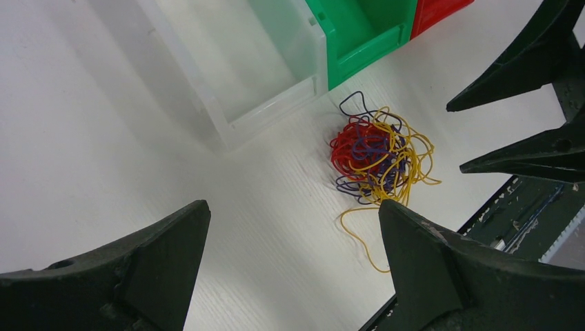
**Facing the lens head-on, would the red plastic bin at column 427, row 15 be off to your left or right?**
Left.

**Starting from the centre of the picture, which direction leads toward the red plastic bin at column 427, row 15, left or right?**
Right.

